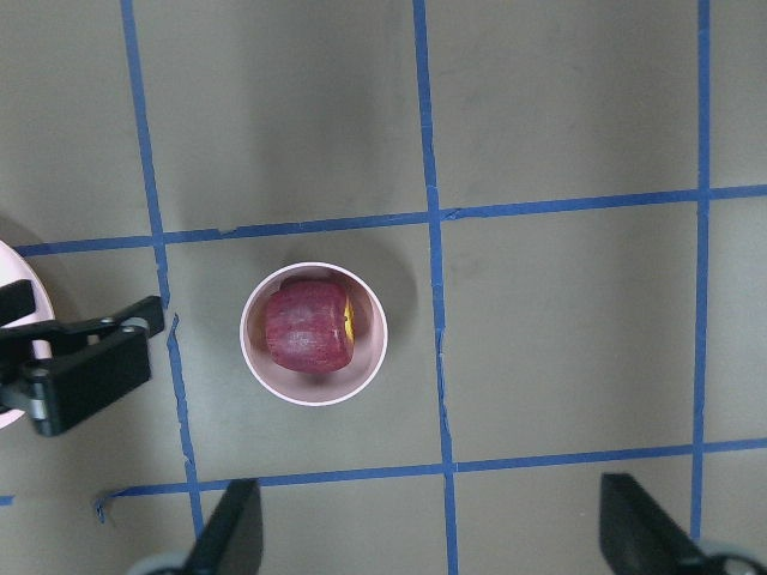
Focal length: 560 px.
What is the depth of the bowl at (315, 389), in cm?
45.7
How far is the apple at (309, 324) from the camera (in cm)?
45.2
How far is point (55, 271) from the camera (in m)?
0.493
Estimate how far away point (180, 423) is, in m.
0.517
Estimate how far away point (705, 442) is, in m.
0.519
